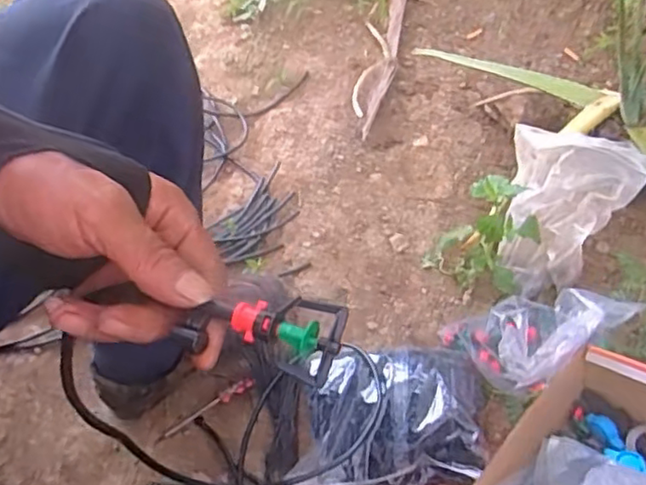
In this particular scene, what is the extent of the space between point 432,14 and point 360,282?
2.181 ft

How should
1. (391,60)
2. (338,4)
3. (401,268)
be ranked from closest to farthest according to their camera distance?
(401,268)
(391,60)
(338,4)

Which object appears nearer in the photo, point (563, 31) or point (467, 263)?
point (467, 263)

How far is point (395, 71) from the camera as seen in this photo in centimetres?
111.0

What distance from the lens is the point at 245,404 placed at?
2.515ft

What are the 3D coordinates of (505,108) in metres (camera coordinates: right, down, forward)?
(0.284, -0.209, 0.966)

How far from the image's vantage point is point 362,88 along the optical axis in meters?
1.094

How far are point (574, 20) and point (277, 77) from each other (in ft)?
1.818

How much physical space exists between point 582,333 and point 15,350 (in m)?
0.706

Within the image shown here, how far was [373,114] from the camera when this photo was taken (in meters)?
1.061

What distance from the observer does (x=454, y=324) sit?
78.7 centimetres

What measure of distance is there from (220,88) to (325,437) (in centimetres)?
71.0

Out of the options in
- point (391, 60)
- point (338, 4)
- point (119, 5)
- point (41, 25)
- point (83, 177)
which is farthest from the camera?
point (338, 4)

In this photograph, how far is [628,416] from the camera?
665 mm

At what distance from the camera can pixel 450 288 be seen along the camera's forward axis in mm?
838

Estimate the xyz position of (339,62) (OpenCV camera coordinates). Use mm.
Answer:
(30, -335, 1165)

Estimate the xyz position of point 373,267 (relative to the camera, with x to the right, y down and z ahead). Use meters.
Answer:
(0.071, 0.035, 0.881)

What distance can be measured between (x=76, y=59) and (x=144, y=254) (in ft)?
0.902

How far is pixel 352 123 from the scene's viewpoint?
105.3 centimetres

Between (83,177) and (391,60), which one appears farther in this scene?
(391,60)

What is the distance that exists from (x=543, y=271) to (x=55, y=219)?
0.692 meters

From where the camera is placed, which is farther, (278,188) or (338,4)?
(338,4)

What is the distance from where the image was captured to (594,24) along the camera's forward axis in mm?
1097
